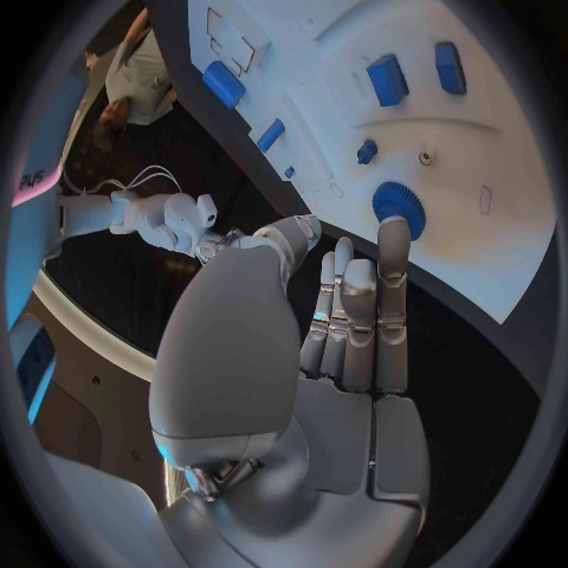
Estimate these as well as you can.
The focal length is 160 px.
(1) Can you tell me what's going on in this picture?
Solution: A grey robotic hand reaches toward a white table holding several blue parts, with another robotic arm and a person in the background.
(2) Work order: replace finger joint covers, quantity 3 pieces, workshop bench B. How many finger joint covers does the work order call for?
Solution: 3 pieces
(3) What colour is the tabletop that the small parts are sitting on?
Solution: White
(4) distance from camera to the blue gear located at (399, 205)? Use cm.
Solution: 12.8 centimeters
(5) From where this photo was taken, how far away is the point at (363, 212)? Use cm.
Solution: 21.1 centimeters
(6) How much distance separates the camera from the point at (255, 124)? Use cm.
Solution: 22.4 centimeters
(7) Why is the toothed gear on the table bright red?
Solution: It isn't red; it's blue.
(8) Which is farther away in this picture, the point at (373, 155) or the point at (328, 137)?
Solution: The point at (328, 137)
